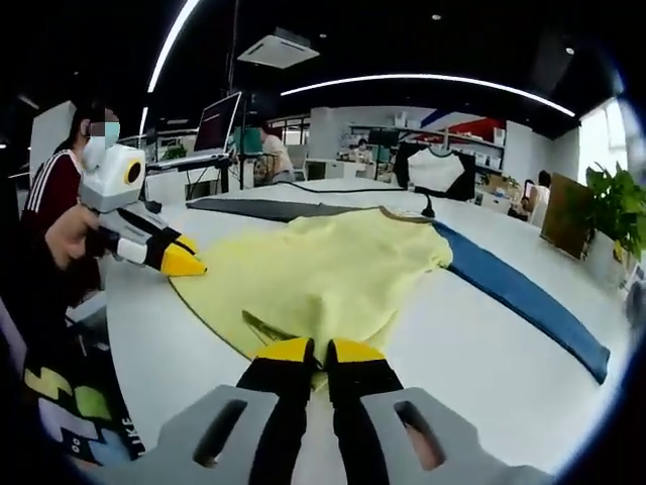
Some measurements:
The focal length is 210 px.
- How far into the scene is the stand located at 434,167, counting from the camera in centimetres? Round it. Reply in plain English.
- The camera is 98 centimetres from the stand located at 434,167.
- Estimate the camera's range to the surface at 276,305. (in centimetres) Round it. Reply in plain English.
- Estimated at 16 centimetres.
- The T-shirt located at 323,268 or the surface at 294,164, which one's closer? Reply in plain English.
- Looks like the T-shirt located at 323,268.
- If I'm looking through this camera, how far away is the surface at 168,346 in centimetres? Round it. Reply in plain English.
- The surface at 168,346 sits about 11 centimetres away.
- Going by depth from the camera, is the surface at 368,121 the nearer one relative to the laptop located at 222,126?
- nope
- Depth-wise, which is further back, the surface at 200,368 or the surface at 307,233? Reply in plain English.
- The surface at 307,233.
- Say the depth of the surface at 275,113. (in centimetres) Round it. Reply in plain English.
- I'd say 193 centimetres.
